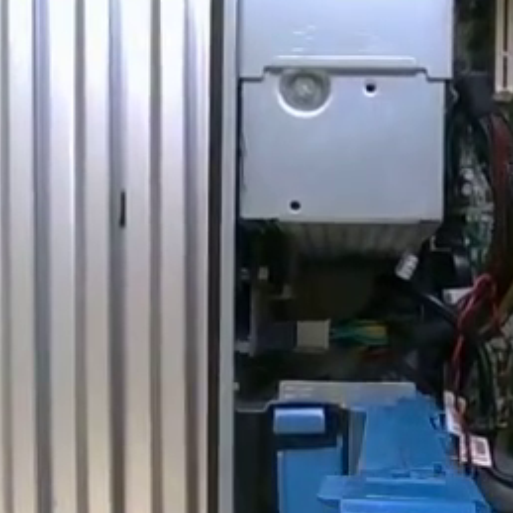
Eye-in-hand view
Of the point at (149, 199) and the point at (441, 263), the point at (149, 199) is lower.
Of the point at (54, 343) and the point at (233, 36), the point at (233, 36) is higher.
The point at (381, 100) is 16.5 cm above the table.
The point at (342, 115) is 16.5 cm above the table.
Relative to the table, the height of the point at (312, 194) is 16.5 cm.
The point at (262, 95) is 16.6 cm above the table.
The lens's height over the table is 40.7 cm.
